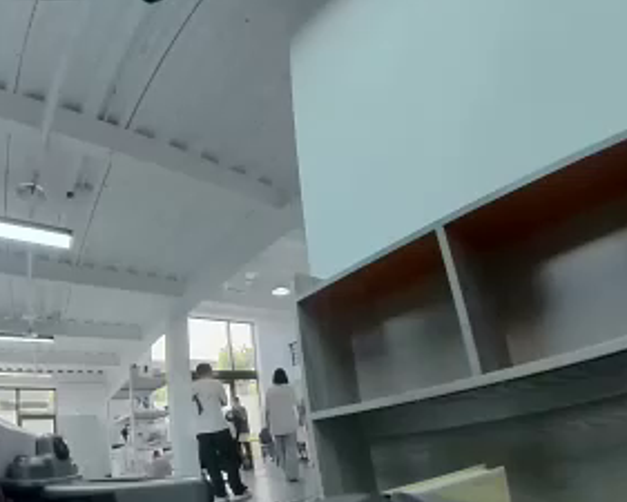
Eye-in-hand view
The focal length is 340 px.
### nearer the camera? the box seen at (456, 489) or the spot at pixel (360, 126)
The box seen at (456, 489)

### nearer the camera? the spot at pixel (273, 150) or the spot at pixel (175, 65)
The spot at pixel (175, 65)

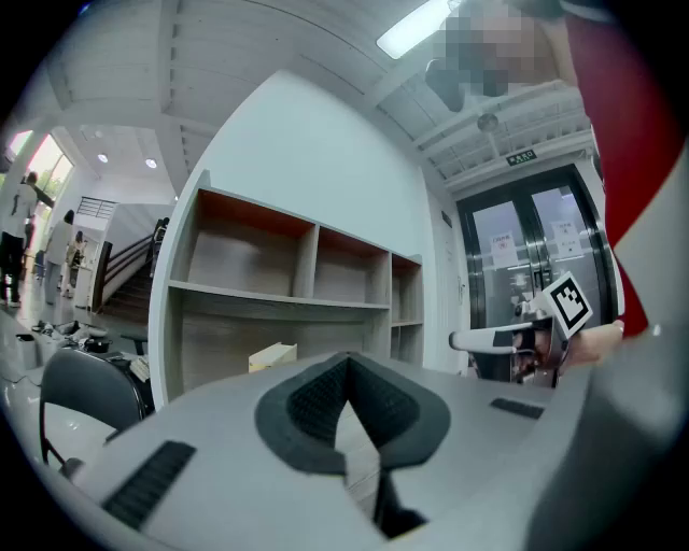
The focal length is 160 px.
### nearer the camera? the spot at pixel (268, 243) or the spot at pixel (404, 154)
The spot at pixel (268, 243)

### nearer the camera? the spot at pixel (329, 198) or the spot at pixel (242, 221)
The spot at pixel (242, 221)

